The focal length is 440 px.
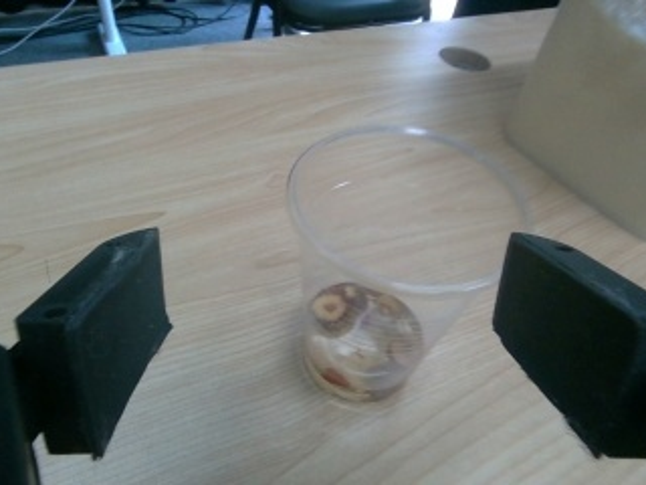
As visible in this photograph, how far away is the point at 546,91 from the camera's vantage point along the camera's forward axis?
0.300 m

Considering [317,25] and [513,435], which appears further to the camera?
[317,25]

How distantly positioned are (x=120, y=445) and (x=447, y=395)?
0.135 m

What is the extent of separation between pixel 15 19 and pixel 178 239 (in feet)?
6.369

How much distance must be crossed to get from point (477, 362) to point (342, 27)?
929mm

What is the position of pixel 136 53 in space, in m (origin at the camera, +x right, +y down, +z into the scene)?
(-0.157, -0.159, 0.356)

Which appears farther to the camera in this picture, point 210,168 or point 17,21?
point 17,21

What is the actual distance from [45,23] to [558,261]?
79.59 inches

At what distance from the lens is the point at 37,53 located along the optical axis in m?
1.468

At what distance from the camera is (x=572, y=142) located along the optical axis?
0.973ft

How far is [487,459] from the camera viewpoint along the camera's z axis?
178 mm

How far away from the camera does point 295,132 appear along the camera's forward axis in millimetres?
309

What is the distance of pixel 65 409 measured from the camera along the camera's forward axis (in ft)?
0.214

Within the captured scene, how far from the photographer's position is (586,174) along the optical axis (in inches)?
11.65

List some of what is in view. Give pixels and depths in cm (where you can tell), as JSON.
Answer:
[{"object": "clear plastic cup", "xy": [388, 273]}, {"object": "tub", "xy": [630, 112], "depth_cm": 26.3}]

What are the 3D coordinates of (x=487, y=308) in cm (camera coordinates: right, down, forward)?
(8.3, 3.3, 22.9)

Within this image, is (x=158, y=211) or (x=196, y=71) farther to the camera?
(x=196, y=71)

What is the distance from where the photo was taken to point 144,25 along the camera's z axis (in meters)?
1.711
